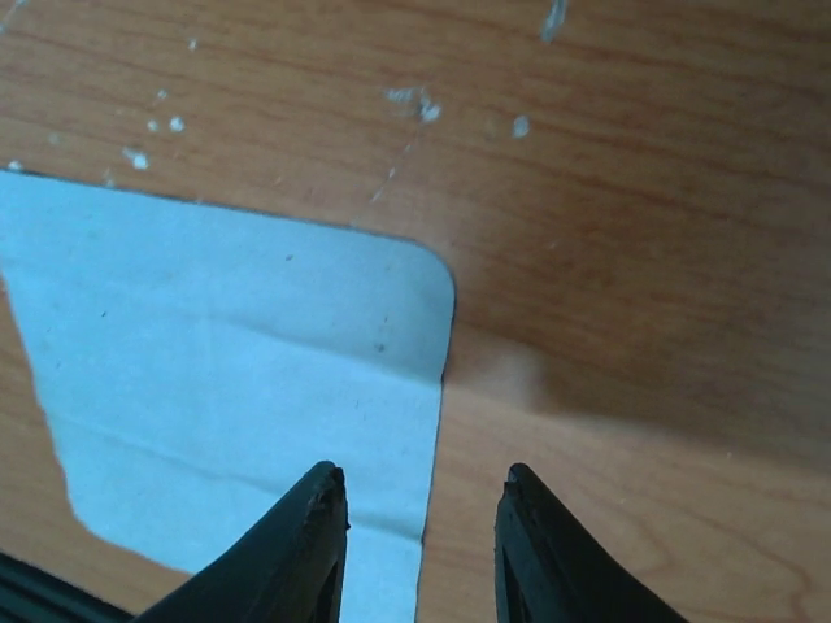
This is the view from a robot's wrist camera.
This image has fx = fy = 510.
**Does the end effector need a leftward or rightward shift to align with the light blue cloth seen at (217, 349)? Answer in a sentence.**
I'm going with left.

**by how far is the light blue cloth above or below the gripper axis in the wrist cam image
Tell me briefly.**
3 mm up.

